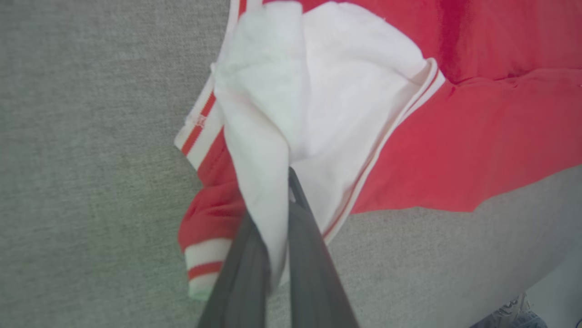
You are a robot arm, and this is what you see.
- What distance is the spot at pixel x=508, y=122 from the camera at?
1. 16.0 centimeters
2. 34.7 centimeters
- 1.
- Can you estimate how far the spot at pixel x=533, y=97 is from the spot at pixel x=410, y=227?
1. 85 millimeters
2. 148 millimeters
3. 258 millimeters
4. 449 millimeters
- 2.
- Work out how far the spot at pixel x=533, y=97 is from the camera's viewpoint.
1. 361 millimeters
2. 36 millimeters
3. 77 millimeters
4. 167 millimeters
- 4.
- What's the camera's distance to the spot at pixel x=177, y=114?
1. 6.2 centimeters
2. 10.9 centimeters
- 2.
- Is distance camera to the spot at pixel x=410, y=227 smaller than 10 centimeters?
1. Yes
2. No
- 2.
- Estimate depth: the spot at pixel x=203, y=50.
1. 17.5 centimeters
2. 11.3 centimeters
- 2.
